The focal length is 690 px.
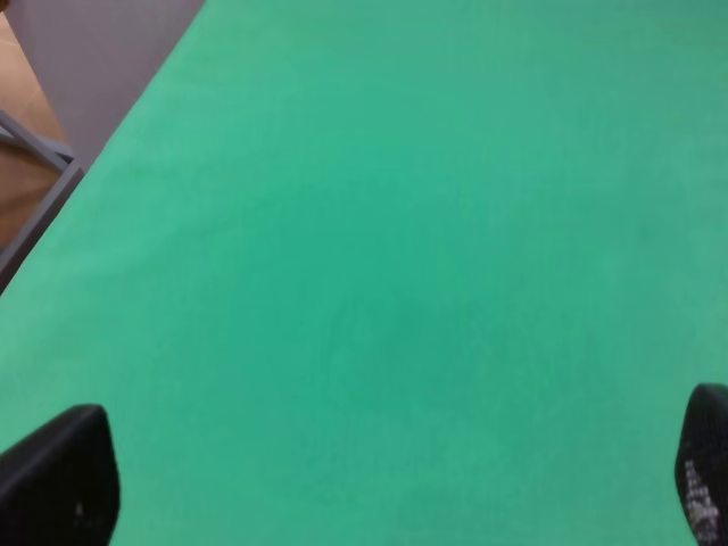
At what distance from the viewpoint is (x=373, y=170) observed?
434 millimetres

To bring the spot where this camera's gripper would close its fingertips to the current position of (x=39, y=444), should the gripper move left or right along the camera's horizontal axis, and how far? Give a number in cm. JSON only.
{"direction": "left", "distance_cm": 5.3}

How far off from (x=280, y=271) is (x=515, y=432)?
0.509ft

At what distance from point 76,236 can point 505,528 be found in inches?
11.00

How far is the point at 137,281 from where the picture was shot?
1.257ft

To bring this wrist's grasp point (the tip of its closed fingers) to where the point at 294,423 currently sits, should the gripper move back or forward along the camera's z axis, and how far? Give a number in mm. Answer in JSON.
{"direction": "forward", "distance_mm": 224}

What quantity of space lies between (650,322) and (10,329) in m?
0.34

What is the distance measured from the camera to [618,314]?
39.0 centimetres

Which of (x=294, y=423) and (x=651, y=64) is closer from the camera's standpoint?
(x=294, y=423)

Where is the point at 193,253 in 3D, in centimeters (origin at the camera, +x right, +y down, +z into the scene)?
(-10.1, -1.4, 39.5)

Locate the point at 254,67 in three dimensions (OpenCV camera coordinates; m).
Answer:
(-0.079, -0.143, 0.473)

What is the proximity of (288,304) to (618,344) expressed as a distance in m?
0.18

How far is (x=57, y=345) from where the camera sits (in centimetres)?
36.1

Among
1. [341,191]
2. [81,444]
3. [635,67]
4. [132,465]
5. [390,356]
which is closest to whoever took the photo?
[81,444]

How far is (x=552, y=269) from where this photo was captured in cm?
40.4

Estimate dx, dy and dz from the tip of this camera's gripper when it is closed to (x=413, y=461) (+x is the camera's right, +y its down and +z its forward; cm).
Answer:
(1.8, 6.1, 21.7)

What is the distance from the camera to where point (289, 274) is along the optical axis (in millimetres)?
392

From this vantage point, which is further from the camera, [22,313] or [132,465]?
[22,313]

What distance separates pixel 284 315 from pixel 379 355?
56mm

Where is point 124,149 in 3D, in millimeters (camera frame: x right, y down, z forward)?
(-152, -79, 431)

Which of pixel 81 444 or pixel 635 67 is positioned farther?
pixel 635 67

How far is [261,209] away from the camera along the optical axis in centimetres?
41.3

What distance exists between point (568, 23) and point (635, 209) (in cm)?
17.1

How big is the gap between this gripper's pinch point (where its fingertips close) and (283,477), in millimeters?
224

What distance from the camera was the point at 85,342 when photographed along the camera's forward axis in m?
0.36

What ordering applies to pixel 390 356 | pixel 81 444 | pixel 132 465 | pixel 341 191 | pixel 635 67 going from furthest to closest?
pixel 635 67 > pixel 341 191 > pixel 390 356 > pixel 132 465 > pixel 81 444

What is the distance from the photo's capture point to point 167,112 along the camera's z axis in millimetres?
448
